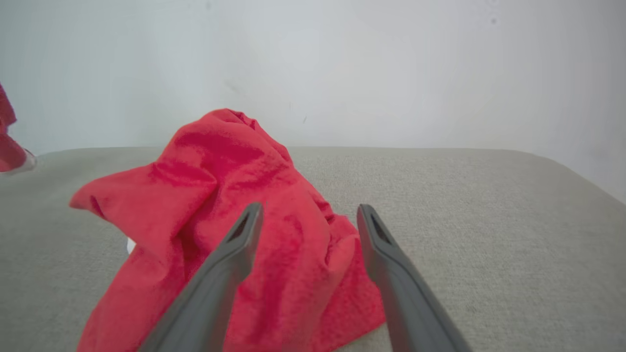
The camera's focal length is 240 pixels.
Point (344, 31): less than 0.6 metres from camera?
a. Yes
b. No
a.
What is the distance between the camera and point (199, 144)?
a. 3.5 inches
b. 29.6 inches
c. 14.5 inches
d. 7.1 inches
d.
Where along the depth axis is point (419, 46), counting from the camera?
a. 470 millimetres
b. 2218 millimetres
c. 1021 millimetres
a.
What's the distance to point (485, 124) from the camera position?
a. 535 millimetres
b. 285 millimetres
a.
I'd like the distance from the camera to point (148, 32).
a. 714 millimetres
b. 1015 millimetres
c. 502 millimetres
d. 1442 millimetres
c.
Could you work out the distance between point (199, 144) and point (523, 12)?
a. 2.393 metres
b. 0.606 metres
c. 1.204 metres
b.
